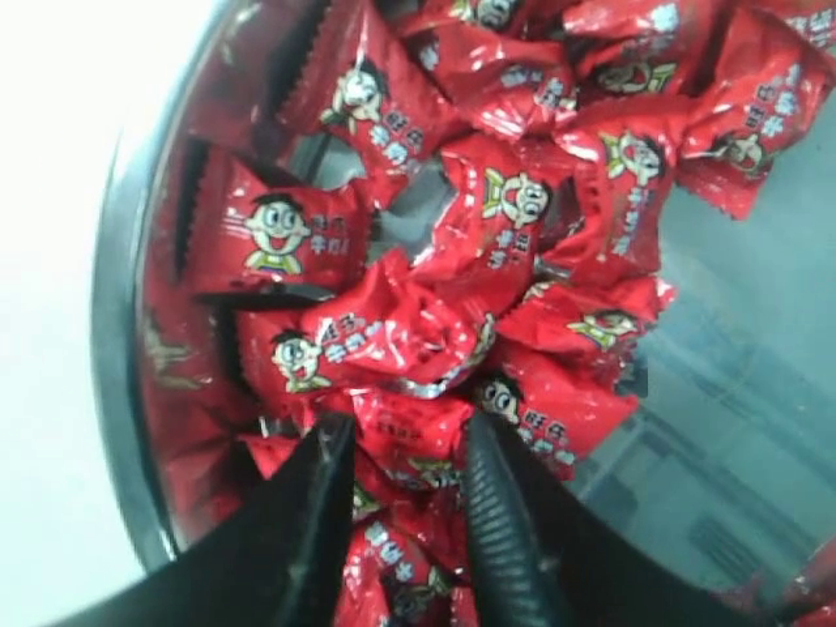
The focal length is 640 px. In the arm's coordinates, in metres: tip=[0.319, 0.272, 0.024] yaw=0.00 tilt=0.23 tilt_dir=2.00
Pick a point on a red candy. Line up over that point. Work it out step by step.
Red candy: pixel (773, 84)
Going straight down, the gripper lands at: (416, 442)
Error right in the image ≈ 0.066 m
Error up in the image ≈ 0.071 m
Image right, in the arm's axes = (cos(yaw), sin(yaw)) = (cos(0.00), sin(0.00)) = (1.000, 0.000)
Image up, in the arm's axes = (-sin(yaw), cos(yaw)) = (0.000, 1.000)
Move = error right × image right + error up × image up = 0.066 × (1.000, 0.000) + 0.071 × (0.000, 1.000) = (0.066, 0.071) m
Goal = tip + move = (0.319, 0.272) + (0.066, 0.071) = (0.385, 0.343) m
Distance to move = √(0.066² + 0.071²) = 0.097 m
Already lined up (within 0.02 m)? 0.097 ≥ 0.02, so no
